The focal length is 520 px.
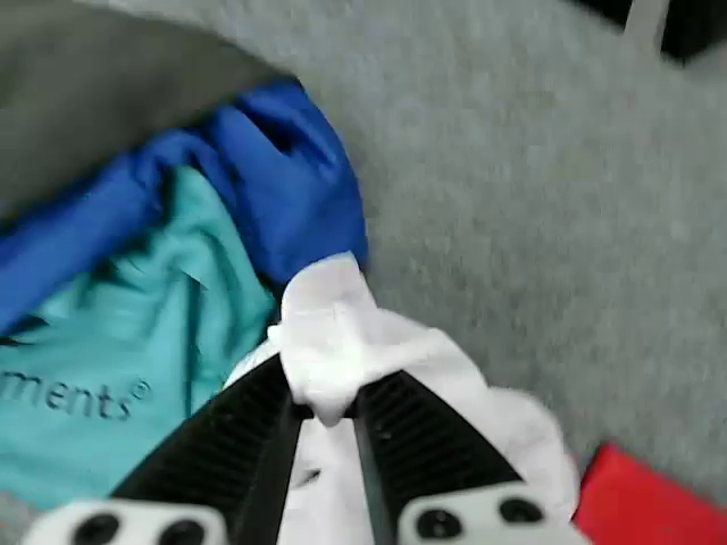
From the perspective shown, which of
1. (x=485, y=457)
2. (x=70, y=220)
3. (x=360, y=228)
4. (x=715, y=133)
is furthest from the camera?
(x=715, y=133)

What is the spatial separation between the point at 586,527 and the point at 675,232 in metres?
0.205

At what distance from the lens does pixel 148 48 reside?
0.836 feet

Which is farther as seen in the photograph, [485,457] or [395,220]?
[395,220]

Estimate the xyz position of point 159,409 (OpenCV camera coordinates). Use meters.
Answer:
(-0.102, 0.077, 0.277)

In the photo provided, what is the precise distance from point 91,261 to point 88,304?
30 millimetres

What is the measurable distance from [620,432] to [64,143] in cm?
36.1

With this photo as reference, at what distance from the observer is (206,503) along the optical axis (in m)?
0.079

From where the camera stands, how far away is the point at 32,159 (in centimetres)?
23.3

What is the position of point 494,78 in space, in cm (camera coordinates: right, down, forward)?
(9.6, -12.4, 34.5)

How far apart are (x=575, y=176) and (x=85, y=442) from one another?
0.336m

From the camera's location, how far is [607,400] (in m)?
0.337

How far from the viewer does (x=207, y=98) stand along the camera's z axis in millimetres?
266

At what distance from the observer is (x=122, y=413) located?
276 mm

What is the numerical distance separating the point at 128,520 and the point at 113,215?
20.2 centimetres

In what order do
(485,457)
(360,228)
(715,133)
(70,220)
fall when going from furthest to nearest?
(715,133) → (360,228) → (70,220) → (485,457)

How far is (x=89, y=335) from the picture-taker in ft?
0.880

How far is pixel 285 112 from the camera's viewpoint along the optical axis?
27.7cm

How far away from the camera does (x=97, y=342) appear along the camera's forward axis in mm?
268

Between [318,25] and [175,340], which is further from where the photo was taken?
[318,25]

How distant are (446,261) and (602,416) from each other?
0.143 metres

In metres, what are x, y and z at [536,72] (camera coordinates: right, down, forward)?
(0.126, -0.131, 0.351)

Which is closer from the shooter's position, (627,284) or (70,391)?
(70,391)
